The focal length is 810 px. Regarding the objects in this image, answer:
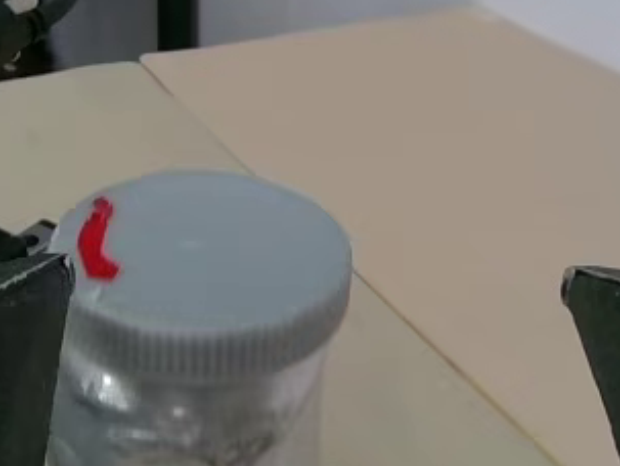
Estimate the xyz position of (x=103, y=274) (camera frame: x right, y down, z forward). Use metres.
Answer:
(-0.033, 0.007, 0.126)

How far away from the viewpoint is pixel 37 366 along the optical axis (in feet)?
0.29

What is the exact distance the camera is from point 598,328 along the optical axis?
97 mm

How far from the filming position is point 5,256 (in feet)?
0.61

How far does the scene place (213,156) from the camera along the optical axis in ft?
1.81

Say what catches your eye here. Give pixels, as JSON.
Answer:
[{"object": "lid", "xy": [205, 268]}]

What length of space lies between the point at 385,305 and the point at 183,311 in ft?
1.02

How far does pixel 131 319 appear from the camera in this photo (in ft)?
0.38

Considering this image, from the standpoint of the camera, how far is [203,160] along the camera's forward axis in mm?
544

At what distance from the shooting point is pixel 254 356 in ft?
0.41

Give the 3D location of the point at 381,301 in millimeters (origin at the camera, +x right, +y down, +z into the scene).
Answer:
(36, 36, 426)

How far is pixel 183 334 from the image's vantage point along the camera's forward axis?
11.7cm
